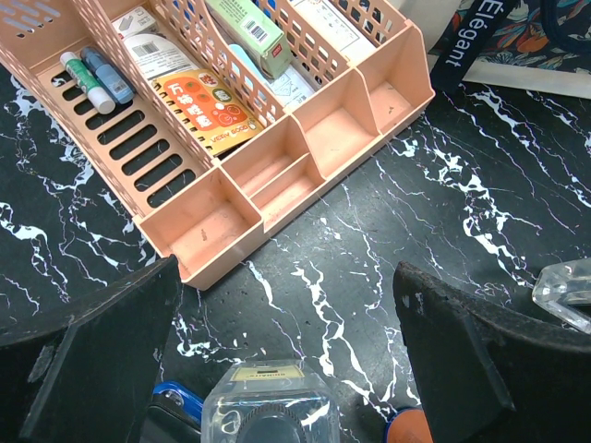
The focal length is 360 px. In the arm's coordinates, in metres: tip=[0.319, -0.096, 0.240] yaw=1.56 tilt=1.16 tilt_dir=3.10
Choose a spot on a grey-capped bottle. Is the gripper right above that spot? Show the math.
Grey-capped bottle: pixel (268, 406)
Going straight down, the gripper lands at: (270, 306)
Error right in the picture ~ -0.004 m
Error up in the picture ~ -0.062 m
Picture right, in the arm's axes = (cos(yaw), sin(yaw)) = (cos(1.56), sin(1.56)) = (0.011, 1.000)
Picture up, in the arm's axes = (-sin(yaw), cos(yaw)) = (-1.000, 0.011)
Move = error right * picture right + error up * picture up = -0.004 * (0.011, 1.000) + (-0.062) * (-1.000, 0.011) = (0.062, -0.005) m
Goal = tip + move = (0.319, -0.096) + (0.062, -0.005) = (0.381, -0.101) m
Distance to move = sqrt(0.062**2 + (-0.005)**2) = 0.062 m
Lined up (within 0.02 m)? 0.062 >= 0.02, so no
